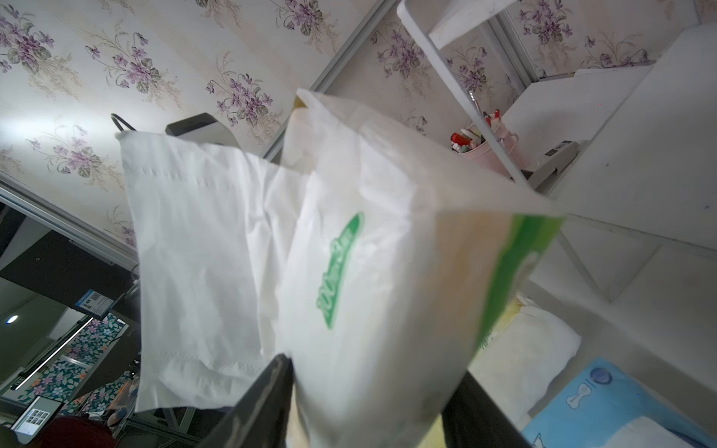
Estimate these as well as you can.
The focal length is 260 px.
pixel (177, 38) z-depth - 54.2 centimeters
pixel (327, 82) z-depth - 60.0 centimeters
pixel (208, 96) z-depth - 58.9 centimeters
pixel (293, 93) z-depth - 61.6 centimeters
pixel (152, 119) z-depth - 58.5 centimeters
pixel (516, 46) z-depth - 63.3 centimeters
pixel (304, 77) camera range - 60.8 centimeters
